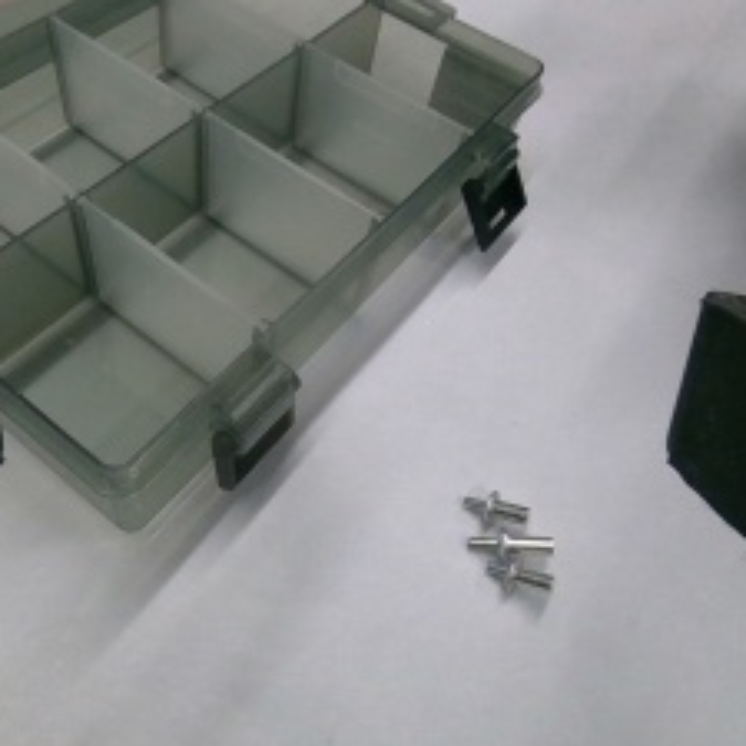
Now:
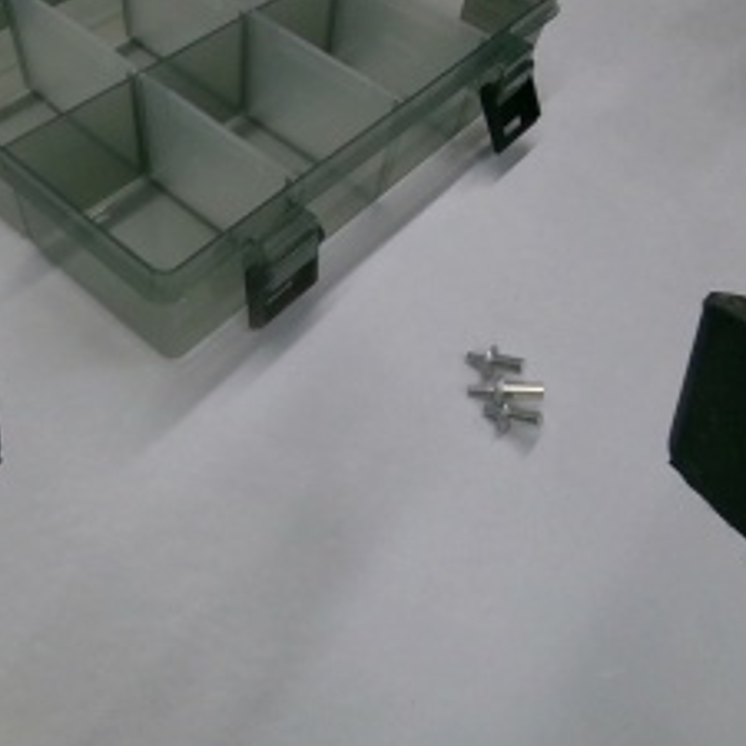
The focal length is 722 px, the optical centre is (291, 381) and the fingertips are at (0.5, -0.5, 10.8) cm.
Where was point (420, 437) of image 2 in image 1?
[419, 607]
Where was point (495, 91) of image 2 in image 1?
[479, 187]
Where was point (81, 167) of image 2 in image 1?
[16, 302]
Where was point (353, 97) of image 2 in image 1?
[326, 209]
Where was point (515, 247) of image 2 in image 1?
[508, 359]
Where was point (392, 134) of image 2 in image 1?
[370, 257]
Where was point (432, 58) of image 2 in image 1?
[407, 146]
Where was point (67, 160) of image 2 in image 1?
out of view
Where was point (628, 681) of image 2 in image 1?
out of view
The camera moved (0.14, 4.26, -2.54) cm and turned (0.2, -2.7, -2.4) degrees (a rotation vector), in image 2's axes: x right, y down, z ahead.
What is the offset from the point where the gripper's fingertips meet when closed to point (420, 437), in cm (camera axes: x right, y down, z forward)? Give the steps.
In image 1: (419, 607)
Lens distortion: small
With the camera's turn undone = (419, 607) rotated by (-0.2, 2.7, 2.4) degrees = (445, 618)
Disparity in y = 618 − 437 = 181 px
Pixels from centre = 618 − 381 = 237 px
Depth = (focal length × move down − pixels from centre × move ahead) / disparity = (722 × 4.26 − 237 × (-2.54)) / 181 = (3075.72 − (-601.98)) / 181 = 3677.7 / 181 = 20.3 cm
Right of the camera = (x − centre x) × depth / focal length = (420 − 291) × 20.3 / 722 = 3.6 cm
Down from the camera = (y − centre y) × depth / focal length = (437 − 381) × 20.3 / 722 = 1.6 cm
From the fingertips = (right, down, depth) − fingertips = (3.6, 1.6, 20.3) − (0.5, -0.5, 10.8) = (3.1, 2.1, 9.5) cm
Between the fingers? no
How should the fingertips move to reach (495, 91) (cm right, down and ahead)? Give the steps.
In image 1: (479, 187)
Lens distortion: small
With the camera's turn undone = (479, 187) rotated by (-0.2, 2.7, 2.4) degrees = (524, 196)
Disparity in y = 196 − 91 = 105 px
Pixels from centre = 196 − 381 = -185 px
Depth = (focal length × move down − pixels from centre × move ahead) / disparity = (722 × 4.26 − (-185) × (-2.54)) / 105 = (3075.72 − 469.9) / 105 = 2605.82 / 105 = 24.8 cm
Right of the camera = (x − centre x) × depth / focal length = (495 − 291) × 24.8 / 722 = 7.0 cm
Down from the camera = (y − centre y) × depth / focal length = (91 − 381) × 24.8 / 722 = -10.0 cm
From the fingertips = (right, down, depth) − fingertips = (7.0, -10.0, 24.8) − (0.5, -0.5, 10.8) = (6.5, -9.5, 14.0) cm
Between the fingers? no
